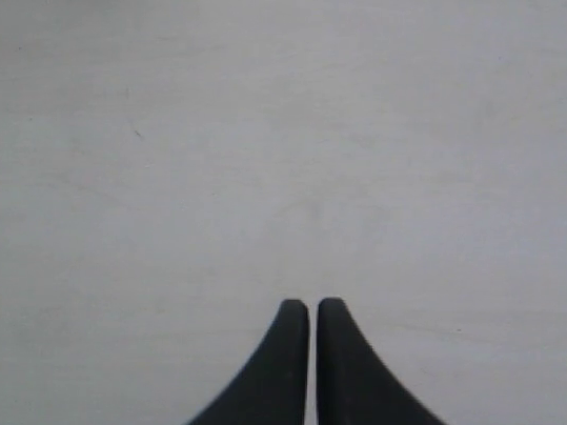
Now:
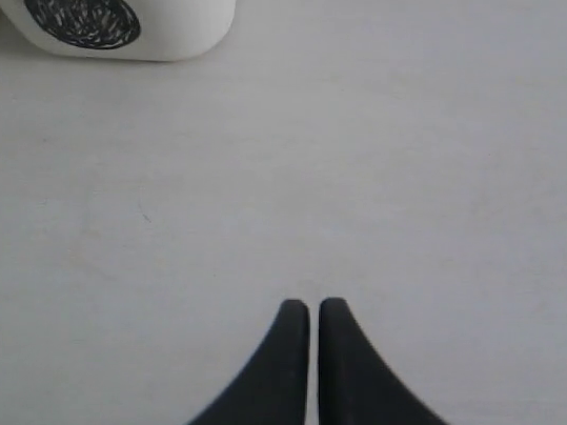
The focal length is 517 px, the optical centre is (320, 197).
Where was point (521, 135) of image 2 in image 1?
[536, 39]
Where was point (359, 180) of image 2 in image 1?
[361, 95]
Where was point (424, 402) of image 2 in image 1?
[422, 315]
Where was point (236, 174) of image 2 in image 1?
[231, 90]
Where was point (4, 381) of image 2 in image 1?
[21, 303]
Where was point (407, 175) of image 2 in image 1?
[412, 88]
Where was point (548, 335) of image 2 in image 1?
[546, 250]
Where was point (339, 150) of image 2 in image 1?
[339, 62]
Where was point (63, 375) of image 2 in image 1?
[77, 296]
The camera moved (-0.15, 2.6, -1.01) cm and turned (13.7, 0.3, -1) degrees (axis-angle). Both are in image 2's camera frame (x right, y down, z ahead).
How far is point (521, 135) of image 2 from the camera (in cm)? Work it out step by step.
Same point in image 1: (536, 39)
Lens distortion: small
Corrected for the turn = (536, 39) rotated by (-13.7, -0.3, 1) degrees = (526, 171)
Shift in y = 171 − 135 = 36 px
Pixels from centre = 171 − 197 = -26 px
Depth = (focal length × move down − pixels from centre × move ahead) ÷ shift = (517 × 2.6 − (-26) × (-1.01)) ÷ 36 = (1344.2 − 26.26) ÷ 36 = 1317.94 ÷ 36 = 36.6 cm
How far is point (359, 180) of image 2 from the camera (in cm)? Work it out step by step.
Same point in image 1: (361, 95)
Lens distortion: small
Corrected for the turn = (361, 95) rotated by (-13.7, -0.3, 1) degrees = (358, 221)
Shift in y = 221 − 180 = 41 px
Pixels from centre = 221 − 197 = 24 px
Depth = (focal length × move down − pixels from centre × move ahead) ÷ shift = (517 × 2.6 − 24 × (-1.01)) ÷ 41 = (1344.2 − (-24.24)) ÷ 41 = 1368.44 ÷ 41 = 33.4 cm
